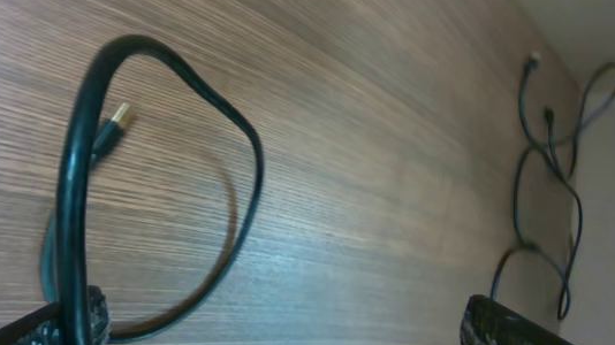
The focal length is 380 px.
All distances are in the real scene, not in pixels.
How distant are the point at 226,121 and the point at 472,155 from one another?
34.6cm

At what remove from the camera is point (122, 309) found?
0.211 m

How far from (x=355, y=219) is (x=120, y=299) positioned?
0.202 metres

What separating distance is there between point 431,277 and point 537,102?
0.375m

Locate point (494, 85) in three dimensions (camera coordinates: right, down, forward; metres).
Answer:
(0.251, -0.117, 0.513)

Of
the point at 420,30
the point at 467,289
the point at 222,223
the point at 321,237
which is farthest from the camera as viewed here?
the point at 467,289

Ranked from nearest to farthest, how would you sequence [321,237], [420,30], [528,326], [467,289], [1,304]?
[528,326] < [1,304] < [321,237] < [420,30] < [467,289]

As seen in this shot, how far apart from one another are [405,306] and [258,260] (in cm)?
19.9

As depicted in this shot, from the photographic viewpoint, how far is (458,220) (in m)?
0.460

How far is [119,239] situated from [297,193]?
0.134 metres

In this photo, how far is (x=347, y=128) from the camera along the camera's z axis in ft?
1.087

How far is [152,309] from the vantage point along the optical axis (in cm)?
22.2

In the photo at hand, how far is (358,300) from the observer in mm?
345

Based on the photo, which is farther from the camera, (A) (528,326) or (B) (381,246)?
(B) (381,246)

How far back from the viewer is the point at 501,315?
83 mm

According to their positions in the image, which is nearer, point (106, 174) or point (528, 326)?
point (528, 326)

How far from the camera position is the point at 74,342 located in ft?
0.247

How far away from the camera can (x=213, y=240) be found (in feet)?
0.815

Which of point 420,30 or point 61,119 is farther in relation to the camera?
point 420,30

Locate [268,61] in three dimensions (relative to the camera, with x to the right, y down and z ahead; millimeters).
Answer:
(-29, -82, 276)

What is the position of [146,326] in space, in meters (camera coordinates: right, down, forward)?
(-0.098, 0.094, 0.220)

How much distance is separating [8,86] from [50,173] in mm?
46

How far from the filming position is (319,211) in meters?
0.311
